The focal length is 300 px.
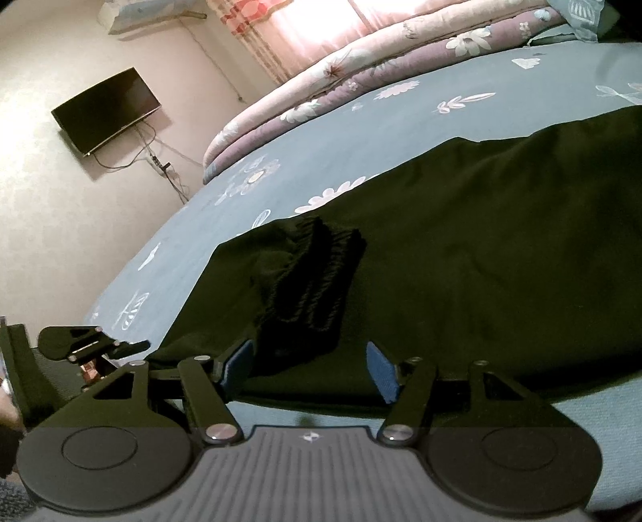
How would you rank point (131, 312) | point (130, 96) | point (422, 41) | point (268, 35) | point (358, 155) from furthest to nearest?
point (268, 35) > point (130, 96) > point (422, 41) > point (131, 312) > point (358, 155)

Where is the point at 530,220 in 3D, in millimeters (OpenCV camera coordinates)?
(148, -39, 161)

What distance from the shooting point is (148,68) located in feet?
5.433

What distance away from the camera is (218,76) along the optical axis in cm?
221.8

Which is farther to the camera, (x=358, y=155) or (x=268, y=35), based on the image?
(x=268, y=35)

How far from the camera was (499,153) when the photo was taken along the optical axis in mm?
222

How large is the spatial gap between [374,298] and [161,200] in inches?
77.05

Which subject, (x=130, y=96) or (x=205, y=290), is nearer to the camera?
(x=205, y=290)

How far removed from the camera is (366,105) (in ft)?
2.441

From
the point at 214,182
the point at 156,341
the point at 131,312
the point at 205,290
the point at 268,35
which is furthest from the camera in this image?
the point at 268,35

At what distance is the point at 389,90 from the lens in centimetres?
73.9

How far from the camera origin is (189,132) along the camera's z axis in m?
1.967

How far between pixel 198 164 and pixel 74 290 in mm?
1273

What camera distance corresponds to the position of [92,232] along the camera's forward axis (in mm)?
1392

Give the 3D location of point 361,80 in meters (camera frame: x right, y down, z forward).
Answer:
(0.179, -0.711, 0.897)

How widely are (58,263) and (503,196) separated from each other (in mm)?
1864

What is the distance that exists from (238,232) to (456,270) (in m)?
0.396

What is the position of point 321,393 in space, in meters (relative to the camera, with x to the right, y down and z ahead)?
(0.005, 0.066, 0.162)

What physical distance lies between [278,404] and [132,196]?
1.907m

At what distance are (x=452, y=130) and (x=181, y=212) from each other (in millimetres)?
1143

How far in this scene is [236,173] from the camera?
1013 mm

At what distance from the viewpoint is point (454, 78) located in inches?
21.43

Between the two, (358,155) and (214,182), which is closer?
(358,155)
